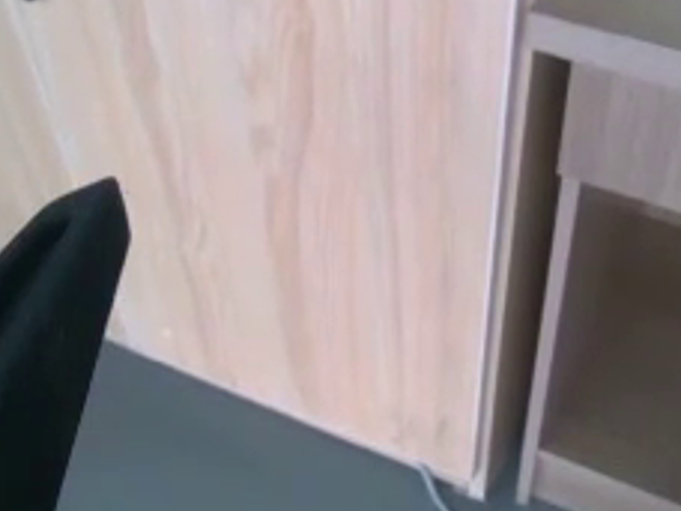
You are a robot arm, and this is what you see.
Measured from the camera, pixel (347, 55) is 0.630 meters away.
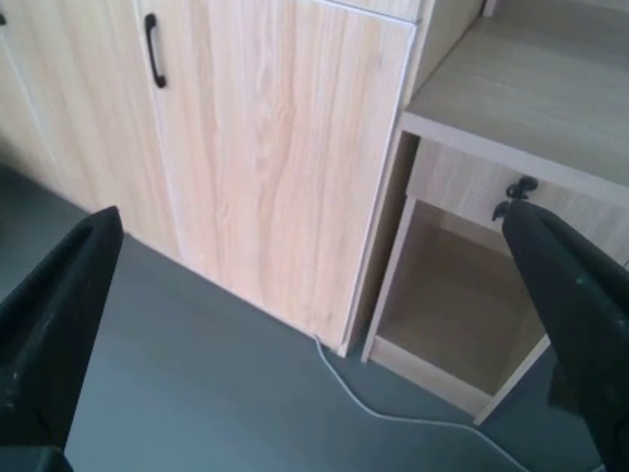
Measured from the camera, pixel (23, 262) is 1.101 meters away.
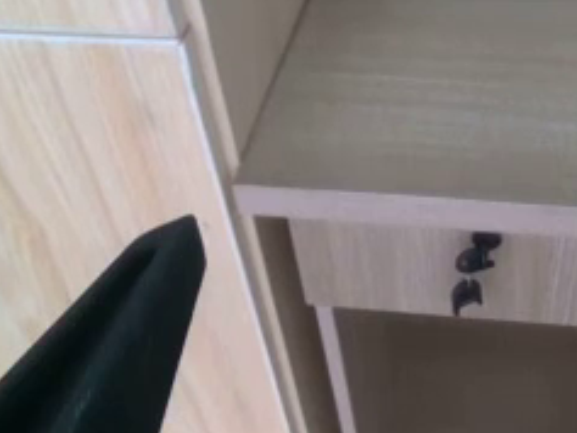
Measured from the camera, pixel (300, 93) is 0.564 meters away.
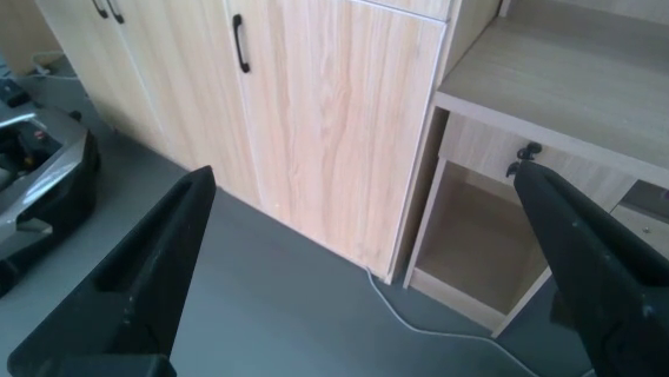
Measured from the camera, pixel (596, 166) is 0.530 meters away.
